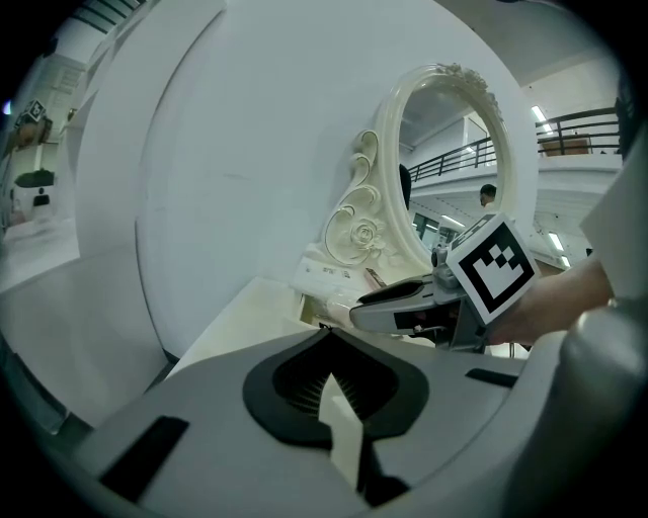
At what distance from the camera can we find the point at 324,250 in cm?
34.7

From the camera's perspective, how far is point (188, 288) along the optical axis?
0.408 metres

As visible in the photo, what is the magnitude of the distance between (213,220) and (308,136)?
1.068ft

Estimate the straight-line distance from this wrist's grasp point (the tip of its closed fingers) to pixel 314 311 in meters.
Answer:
0.156

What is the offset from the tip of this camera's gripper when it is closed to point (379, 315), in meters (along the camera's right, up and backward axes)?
(0.048, -0.007, -0.039)

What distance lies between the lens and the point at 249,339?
0.703 feet

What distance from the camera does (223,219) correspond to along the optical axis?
354 mm

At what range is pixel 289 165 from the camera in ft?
1.061

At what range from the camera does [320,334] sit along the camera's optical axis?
0.317 feet

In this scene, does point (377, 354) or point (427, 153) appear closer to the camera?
point (377, 354)

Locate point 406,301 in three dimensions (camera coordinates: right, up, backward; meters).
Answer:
(0.081, -0.045, -0.140)

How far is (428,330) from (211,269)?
0.517 meters

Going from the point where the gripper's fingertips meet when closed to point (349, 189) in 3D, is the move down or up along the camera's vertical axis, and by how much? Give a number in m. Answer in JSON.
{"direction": "up", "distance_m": 0.201}

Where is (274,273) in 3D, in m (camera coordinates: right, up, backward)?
(-0.136, -0.044, -0.395)

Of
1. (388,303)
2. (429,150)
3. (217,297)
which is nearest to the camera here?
(388,303)

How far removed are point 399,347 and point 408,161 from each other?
731.7cm

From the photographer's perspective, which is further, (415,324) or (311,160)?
(311,160)

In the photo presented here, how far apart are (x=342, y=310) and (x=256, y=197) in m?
0.321

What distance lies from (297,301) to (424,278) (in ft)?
0.609

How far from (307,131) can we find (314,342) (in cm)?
41.3

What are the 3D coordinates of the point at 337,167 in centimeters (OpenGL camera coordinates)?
(2.7, 20.8, -32.4)

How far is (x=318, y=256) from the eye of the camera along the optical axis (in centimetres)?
35.1

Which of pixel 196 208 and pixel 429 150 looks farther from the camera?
pixel 429 150

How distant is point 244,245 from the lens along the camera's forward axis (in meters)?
0.374

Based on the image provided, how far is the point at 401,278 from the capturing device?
379mm

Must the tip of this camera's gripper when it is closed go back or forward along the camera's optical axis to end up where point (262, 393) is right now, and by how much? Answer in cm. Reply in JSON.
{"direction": "back", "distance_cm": 6.6}

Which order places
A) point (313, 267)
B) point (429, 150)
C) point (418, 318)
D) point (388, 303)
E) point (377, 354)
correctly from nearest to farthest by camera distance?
point (377, 354), point (418, 318), point (388, 303), point (313, 267), point (429, 150)
